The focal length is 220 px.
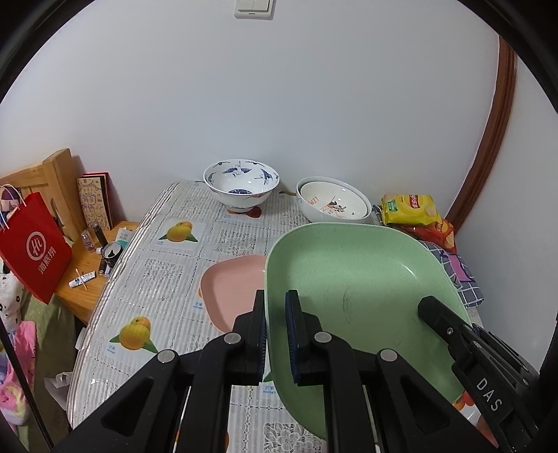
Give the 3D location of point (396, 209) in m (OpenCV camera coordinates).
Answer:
(0.335, -0.090, 0.525)

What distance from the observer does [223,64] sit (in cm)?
38.0

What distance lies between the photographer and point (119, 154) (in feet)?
1.71

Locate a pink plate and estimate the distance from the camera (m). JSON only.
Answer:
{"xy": [231, 289], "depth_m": 0.354}

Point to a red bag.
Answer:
[32,247]

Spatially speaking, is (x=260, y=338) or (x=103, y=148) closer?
(x=260, y=338)

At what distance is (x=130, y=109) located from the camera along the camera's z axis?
1.412 ft

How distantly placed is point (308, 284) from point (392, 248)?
0.267 feet

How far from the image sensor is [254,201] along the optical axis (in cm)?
46.2

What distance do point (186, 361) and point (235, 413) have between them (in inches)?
9.20

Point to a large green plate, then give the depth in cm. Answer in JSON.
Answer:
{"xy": [358, 289], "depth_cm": 15.2}

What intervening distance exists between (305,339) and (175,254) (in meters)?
0.38

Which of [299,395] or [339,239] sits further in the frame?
[339,239]

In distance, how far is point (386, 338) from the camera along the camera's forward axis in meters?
0.13

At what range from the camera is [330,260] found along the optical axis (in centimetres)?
16.3

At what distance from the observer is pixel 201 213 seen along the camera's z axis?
48.8 centimetres

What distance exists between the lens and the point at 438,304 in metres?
0.12

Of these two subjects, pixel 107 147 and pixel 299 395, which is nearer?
pixel 299 395

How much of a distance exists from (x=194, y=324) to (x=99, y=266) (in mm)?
485

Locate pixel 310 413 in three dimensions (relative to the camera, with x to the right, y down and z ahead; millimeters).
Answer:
(18, 90, 86)

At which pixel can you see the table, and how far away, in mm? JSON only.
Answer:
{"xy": [157, 279], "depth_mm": 343}

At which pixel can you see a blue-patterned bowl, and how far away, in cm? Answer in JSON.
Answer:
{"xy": [241, 185], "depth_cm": 55.9}
